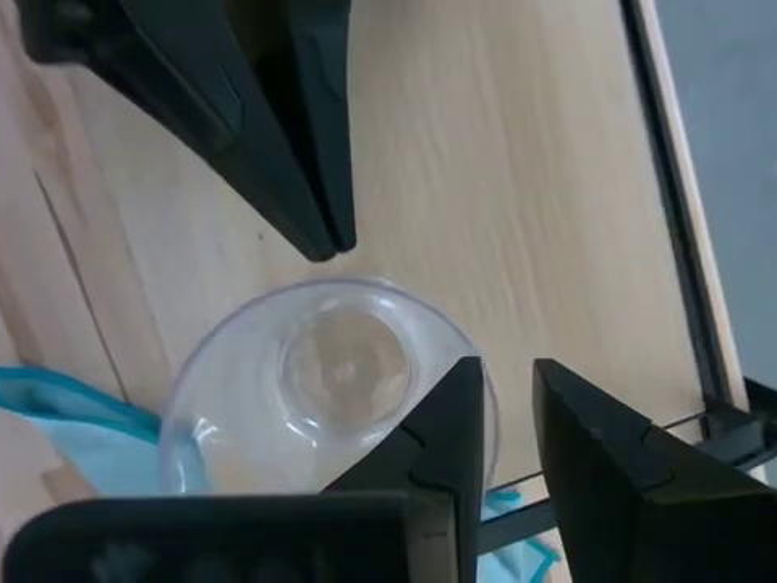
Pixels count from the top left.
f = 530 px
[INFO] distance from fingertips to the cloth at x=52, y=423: 31cm.
